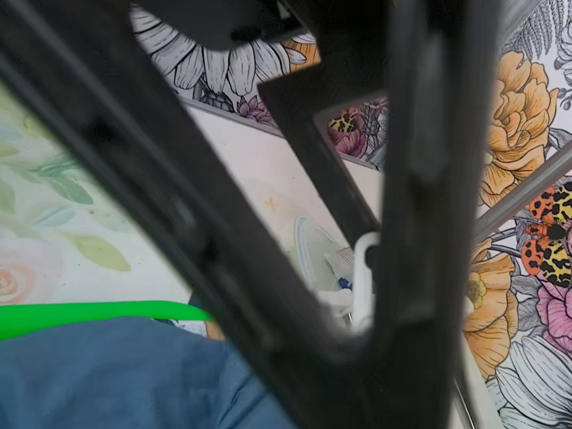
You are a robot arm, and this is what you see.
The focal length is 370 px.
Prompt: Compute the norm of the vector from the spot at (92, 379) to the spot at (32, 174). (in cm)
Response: The vector from the spot at (92, 379) to the spot at (32, 174) has a length of 28 centimetres.

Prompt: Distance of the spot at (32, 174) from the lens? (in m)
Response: The spot at (32, 174) lies at roughly 0.43 metres from the camera.

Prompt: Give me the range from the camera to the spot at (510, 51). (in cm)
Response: The distance from the camera to the spot at (510, 51) is 61 centimetres.

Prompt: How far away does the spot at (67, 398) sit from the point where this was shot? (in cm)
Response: The spot at (67, 398) has a depth from the camera of 20 centimetres.

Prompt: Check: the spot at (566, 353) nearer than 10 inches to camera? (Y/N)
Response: N

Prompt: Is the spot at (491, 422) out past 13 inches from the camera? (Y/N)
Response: Y

